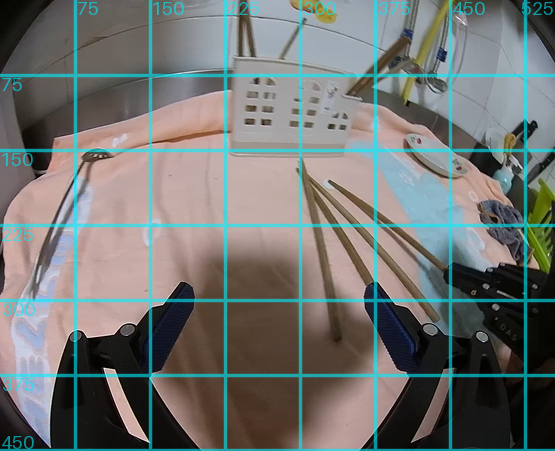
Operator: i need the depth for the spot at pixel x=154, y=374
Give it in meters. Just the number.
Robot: 0.097
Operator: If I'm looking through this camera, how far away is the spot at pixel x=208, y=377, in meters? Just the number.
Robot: 0.105
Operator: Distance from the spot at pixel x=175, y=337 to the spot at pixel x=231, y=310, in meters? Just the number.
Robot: 0.067
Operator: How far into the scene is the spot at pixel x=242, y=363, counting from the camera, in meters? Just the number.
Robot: 0.117
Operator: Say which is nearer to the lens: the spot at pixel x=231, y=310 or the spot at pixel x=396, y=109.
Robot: spot at pixel x=231, y=310
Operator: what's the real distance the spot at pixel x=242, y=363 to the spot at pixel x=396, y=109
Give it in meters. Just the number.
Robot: 0.606
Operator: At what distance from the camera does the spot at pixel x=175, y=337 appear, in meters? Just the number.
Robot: 0.079
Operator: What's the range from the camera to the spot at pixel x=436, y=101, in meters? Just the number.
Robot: 0.468
